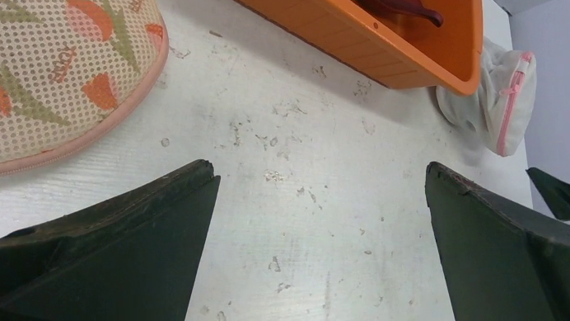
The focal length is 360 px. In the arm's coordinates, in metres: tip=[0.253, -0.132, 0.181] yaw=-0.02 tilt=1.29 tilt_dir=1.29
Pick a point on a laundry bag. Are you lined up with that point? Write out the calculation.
Laundry bag: at (77, 36)
Going straight down, the gripper lands at: (173, 198)
Offset right in the picture ≈ -0.086 m
Offset up in the picture ≈ 0.080 m
Picture right, in the arm's axes = (cos(yaw), sin(yaw)) = (cos(-0.02), sin(-0.02)) = (1.000, -0.020)
Picture up, in the arm's axes = (-sin(yaw), cos(yaw)) = (0.020, 1.000)
Move = offset right * picture right + offset up * picture up = -0.086 * (1.000, -0.020) + 0.080 * (0.020, 1.000) = (-0.084, 0.082) m
Target = tip + move = (0.253, -0.132) + (-0.084, 0.082) = (0.169, -0.050) m
Length of the move = sqrt((-0.084)^2 + 0.082^2) = 0.117 m
Lined up (within 0.02 m)? 0.117 >= 0.02, so no
